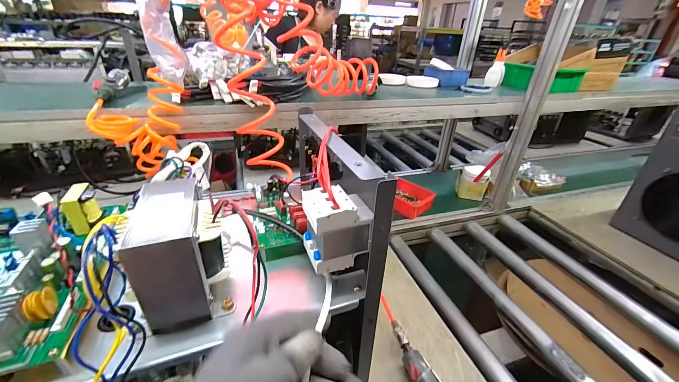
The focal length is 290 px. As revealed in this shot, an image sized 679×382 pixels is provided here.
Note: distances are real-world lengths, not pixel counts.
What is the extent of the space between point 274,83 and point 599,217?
117.8 centimetres

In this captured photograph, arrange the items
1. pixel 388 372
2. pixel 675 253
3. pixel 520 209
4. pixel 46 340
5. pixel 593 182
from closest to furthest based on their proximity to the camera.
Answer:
1. pixel 46 340
2. pixel 388 372
3. pixel 675 253
4. pixel 520 209
5. pixel 593 182

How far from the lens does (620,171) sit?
127.5cm

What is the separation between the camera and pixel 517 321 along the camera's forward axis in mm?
662

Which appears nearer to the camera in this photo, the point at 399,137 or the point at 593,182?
the point at 593,182

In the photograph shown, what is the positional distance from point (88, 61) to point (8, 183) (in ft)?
1.647

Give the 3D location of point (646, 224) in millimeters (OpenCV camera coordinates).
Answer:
(950, 102, 893)

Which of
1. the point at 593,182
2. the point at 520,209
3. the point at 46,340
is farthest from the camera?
the point at 593,182

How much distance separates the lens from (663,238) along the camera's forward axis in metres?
0.861

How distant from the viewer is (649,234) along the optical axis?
34.73 inches

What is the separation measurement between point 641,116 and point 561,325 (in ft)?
5.840

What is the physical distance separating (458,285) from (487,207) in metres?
0.473

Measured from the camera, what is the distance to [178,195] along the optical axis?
11.36 inches

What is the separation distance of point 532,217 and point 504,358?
52.9 centimetres

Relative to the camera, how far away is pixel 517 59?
3.566ft

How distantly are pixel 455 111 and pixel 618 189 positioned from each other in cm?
92.4

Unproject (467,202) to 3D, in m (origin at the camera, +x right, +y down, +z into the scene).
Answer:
(0.489, 0.045, 1.099)

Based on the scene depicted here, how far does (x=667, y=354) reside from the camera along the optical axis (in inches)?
26.93

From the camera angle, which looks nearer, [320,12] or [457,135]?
[320,12]

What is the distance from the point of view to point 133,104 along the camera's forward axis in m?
0.664

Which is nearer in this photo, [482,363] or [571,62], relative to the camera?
[482,363]

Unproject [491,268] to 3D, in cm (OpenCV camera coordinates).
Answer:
(57.7, 29.6, 109.4)

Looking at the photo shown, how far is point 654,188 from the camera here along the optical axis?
86.3cm
